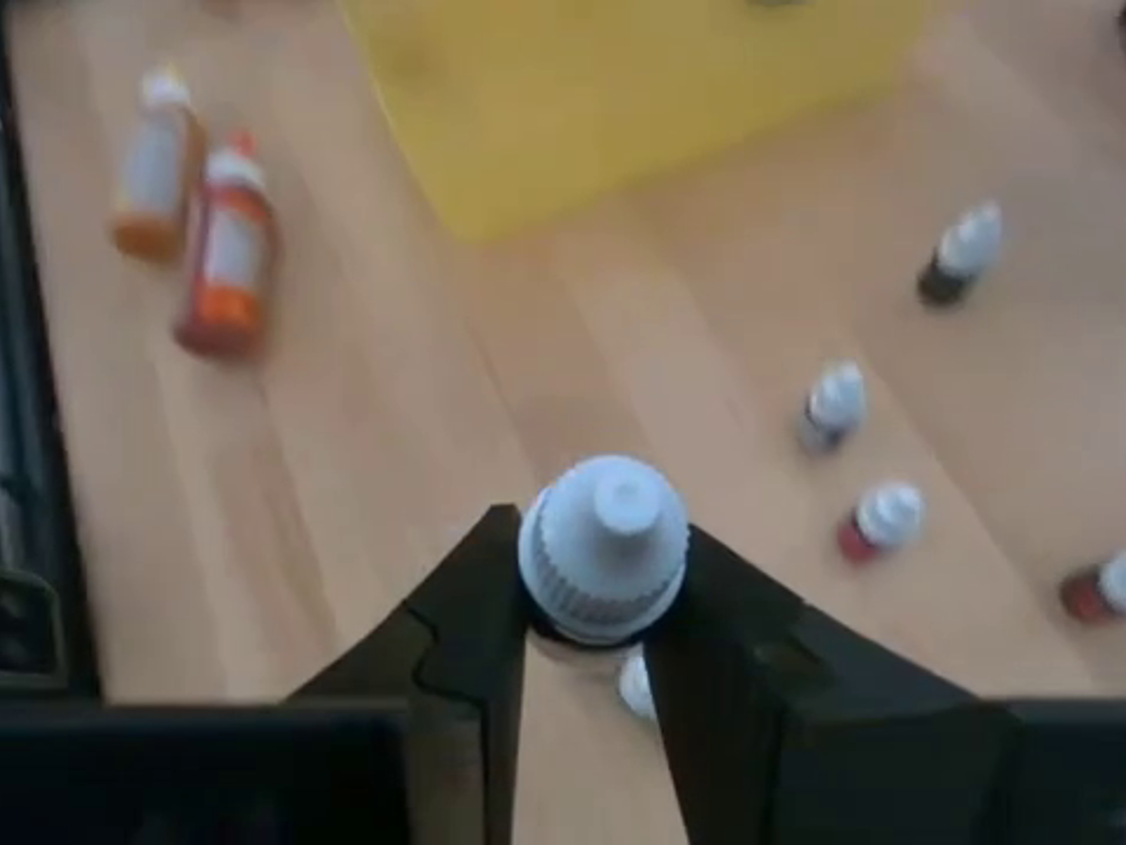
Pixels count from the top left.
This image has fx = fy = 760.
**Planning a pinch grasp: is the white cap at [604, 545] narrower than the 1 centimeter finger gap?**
No

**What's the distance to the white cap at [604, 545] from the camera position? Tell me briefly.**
The depth of the white cap at [604, 545] is 7.8 centimeters.

